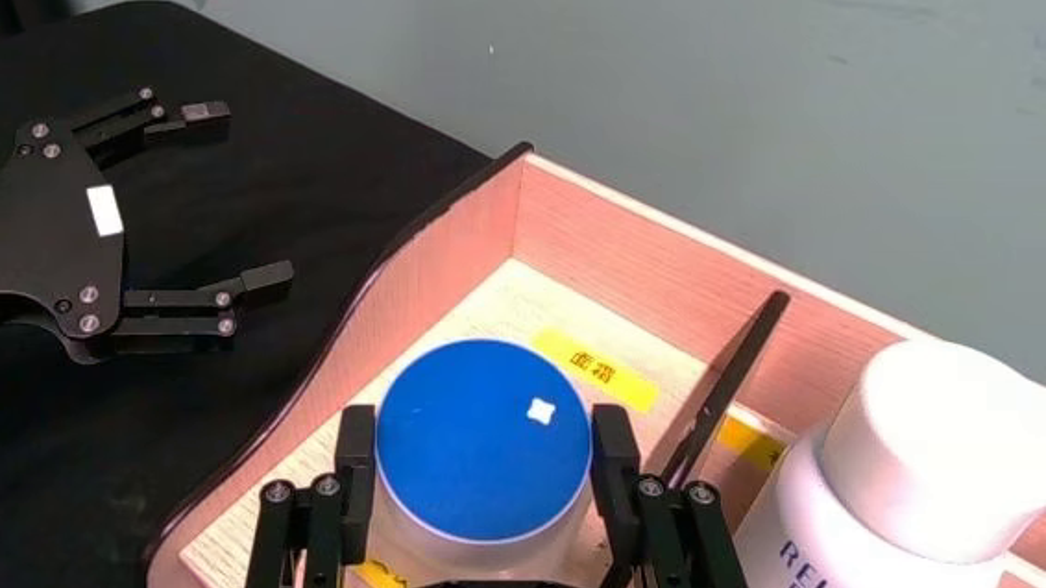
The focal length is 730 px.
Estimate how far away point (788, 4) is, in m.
0.35
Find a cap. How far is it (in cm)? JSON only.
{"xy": [932, 442], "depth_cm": 12.9}
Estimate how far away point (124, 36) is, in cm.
65.7
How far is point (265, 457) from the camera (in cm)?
23.0
